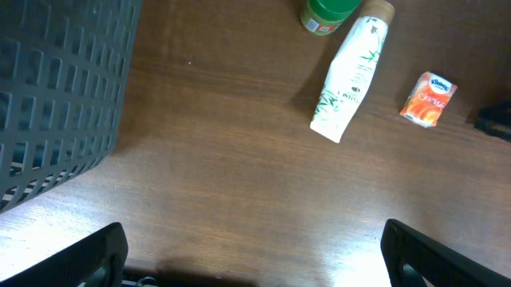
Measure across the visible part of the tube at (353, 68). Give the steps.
Actual span ≈ 6.3 cm
Edge pixels: (332, 61), (372, 75)
Span in pixels = √((372 - 332)² + (75 - 61)²) = 42 px
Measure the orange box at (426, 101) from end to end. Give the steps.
Actual span ≈ 7.9 cm
Edge pixels: (415, 123), (441, 77)
Span in pixels = √((441 - 415)² + (123 - 77)²) = 53 px
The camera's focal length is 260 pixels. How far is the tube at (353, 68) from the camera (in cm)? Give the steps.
Depth = focal length · actual span / span in pixels = 260 · 6.3 / 42 = 39.0 cm
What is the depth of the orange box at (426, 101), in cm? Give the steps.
Depth = focal length · actual span / span in pixels = 260 · 7.9 / 53 = 38.8 cm
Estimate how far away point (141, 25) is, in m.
0.404
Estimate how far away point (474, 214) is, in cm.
44.1
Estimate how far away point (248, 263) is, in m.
0.430
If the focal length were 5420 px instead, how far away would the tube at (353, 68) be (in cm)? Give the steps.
Depth = focal length · actual span / span in pixels = 5420 · 6.3 / 42 = 813.0 cm
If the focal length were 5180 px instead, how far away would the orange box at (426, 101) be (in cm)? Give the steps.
Depth = focal length · actual span / span in pixels = 5180 · 7.9 / 53 = 772.1 cm
